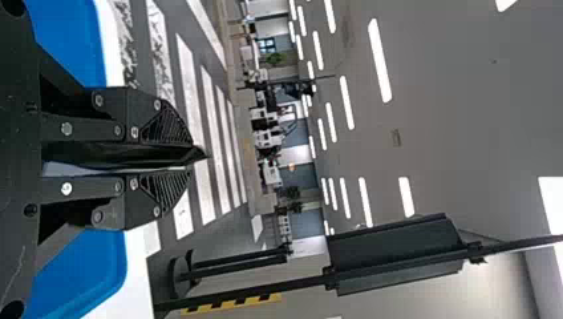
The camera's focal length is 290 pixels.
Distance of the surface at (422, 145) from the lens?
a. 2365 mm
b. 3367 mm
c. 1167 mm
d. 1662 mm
b. 3367 mm
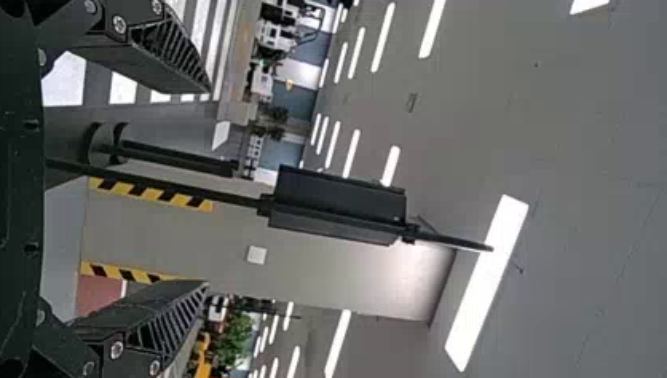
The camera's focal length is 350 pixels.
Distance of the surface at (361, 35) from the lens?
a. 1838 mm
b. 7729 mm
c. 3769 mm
b. 7729 mm
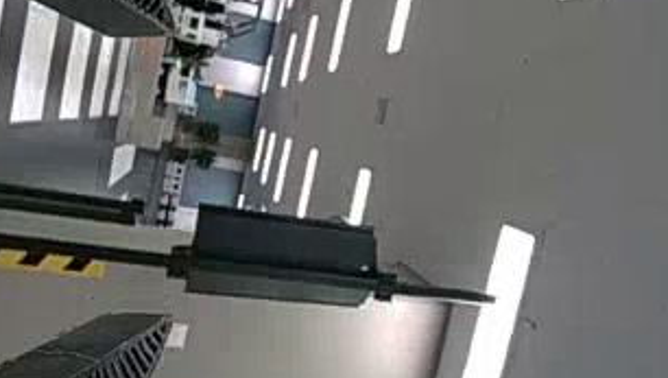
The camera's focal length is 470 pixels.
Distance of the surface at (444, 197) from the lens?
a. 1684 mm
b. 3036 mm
b. 3036 mm
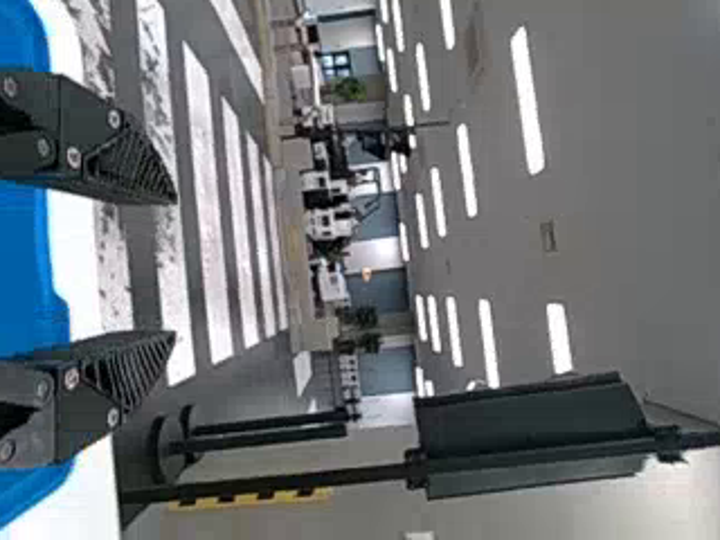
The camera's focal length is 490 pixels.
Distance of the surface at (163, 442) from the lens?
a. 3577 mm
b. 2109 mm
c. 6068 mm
b. 2109 mm
